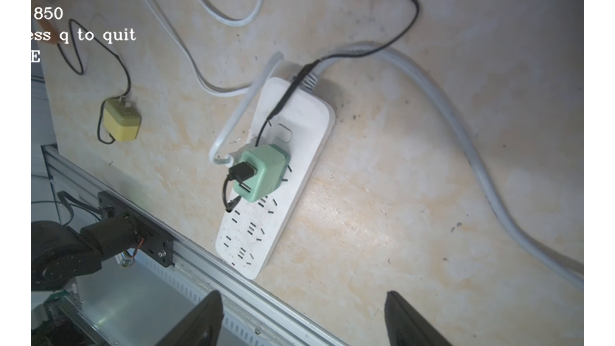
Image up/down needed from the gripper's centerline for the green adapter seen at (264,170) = up
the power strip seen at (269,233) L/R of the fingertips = left
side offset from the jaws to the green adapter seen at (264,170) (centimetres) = 3.3 left
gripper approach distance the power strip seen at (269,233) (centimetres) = 11.3
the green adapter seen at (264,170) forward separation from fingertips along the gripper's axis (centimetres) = 7.9
